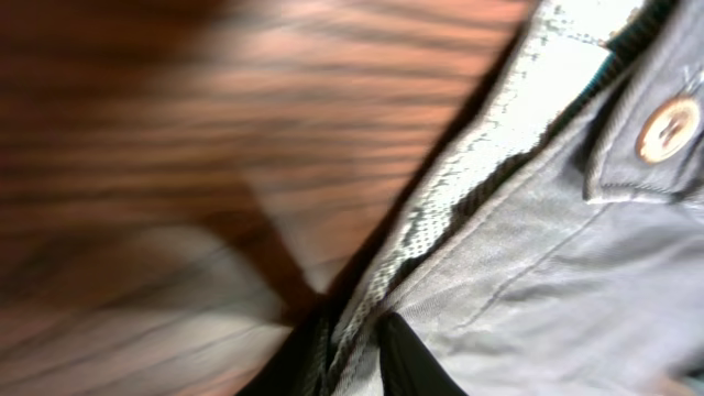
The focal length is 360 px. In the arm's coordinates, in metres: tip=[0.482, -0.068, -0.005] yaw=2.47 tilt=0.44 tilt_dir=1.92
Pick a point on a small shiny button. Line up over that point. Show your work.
Small shiny button: at (673, 121)
Going straight down, the gripper lands at: (349, 325)
Error right in the picture ≈ 0.095 m
Error up in the picture ≈ 0.042 m
Picture right, in the arm's axes = (cos(yaw), sin(yaw)) = (cos(2.47), sin(2.47)) = (-0.783, 0.622)
Picture up, in the arm's axes = (-sin(yaw), cos(yaw)) = (-0.622, -0.783)
Move = error right · picture right + error up · picture up = 0.095 · (-0.783, 0.622) + 0.042 · (-0.622, -0.783) = (-0.101, 0.026) m
Target = tip + move = (0.482, -0.068) + (-0.101, 0.026) = (0.381, -0.042) m
Distance to move = √((-0.101)² + 0.026²) = 0.104 m
Lined up already (within 0.02 m)? 0.104 ≥ 0.02, so no
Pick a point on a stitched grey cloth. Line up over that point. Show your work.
Stitched grey cloth: at (551, 303)
Going straight down, the gripper lands at: (349, 325)
Error right in the picture ≈ 0.083 m
Error up in the picture ≈ -0.031 m (as if seen from straight overhead; perspective puts the point's pixel above the landing spot)
Picture right, in the arm's axes = (cos(yaw), sin(yaw)) = (cos(2.47), sin(2.47)) = (-0.783, 0.622)
Picture up, in the arm's axes = (-sin(yaw), cos(yaw)) = (-0.622, -0.783)
Move = error right · picture right + error up · picture up = 0.083 · (-0.783, 0.622) + (-0.031) · (-0.622, -0.783) = (-0.046, 0.076) m
Target = tip + move = (0.482, -0.068) + (-0.046, 0.076) = (0.436, 0.008) m
Distance to move = √((-0.046)² + 0.076²) = 0.089 m
Lined up already (within 0.02 m)? 0.089 ≥ 0.02, so no
